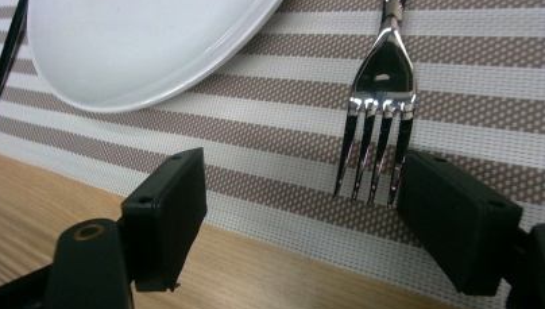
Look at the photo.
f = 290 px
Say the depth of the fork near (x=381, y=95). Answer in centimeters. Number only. 11
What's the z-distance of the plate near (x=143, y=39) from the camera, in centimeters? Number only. 17
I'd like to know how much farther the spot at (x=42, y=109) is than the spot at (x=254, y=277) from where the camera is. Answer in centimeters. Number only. 8
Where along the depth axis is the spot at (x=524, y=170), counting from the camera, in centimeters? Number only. 9
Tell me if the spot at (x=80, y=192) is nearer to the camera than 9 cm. no
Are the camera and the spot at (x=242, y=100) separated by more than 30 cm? no
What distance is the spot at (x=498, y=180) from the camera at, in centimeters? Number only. 10
